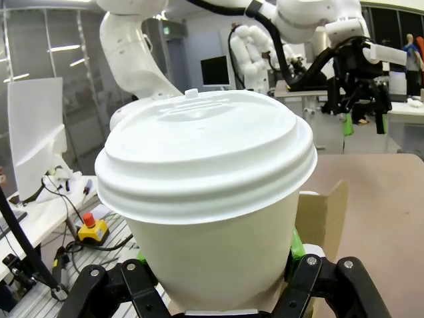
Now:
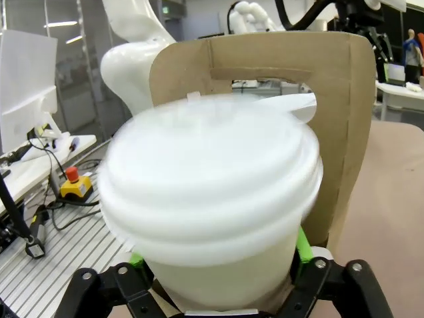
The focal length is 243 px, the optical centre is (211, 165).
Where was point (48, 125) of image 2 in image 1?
[59, 166]
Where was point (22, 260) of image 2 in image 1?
[48, 302]
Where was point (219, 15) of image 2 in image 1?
[220, 34]
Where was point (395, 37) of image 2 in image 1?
[395, 40]
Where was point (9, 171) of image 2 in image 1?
[25, 213]
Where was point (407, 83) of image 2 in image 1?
[408, 99]
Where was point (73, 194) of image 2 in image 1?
[90, 238]
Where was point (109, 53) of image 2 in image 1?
[118, 114]
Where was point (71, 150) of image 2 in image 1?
[85, 194]
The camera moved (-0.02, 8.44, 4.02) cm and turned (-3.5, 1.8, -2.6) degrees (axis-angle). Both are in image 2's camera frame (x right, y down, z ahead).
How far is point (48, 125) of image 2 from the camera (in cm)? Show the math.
Match in image 1: (59, 166)
Lens distortion: too large to triangulate
Depth by eye ~ 81.0 cm
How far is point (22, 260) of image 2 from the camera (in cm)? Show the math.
Match in image 1: (48, 302)
Lens distortion: too large to triangulate
Depth by eye ~ 43.8 cm
